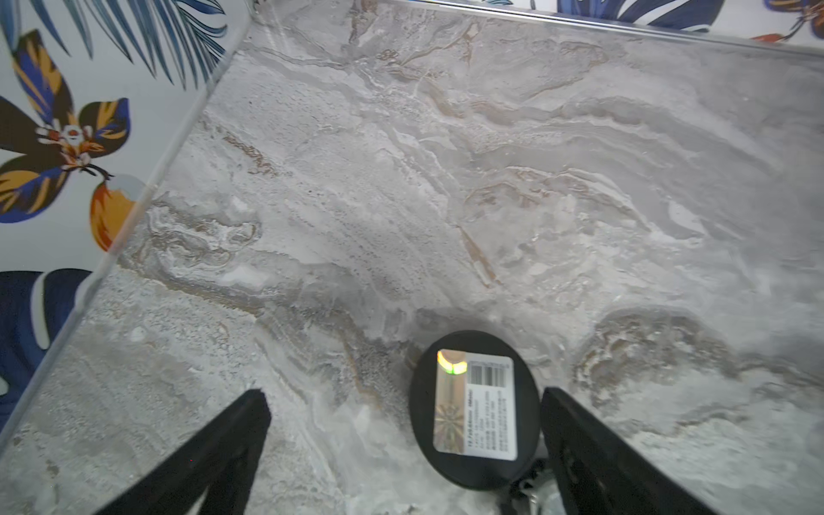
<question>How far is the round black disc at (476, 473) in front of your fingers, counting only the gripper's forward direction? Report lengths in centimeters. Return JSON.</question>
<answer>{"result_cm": 3}</answer>
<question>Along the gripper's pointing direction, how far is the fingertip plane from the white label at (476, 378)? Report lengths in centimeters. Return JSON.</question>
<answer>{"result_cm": 7}</answer>
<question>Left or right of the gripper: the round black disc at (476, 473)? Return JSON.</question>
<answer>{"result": "right"}</answer>
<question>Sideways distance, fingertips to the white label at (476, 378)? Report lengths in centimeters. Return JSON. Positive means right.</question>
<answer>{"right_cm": 5}</answer>
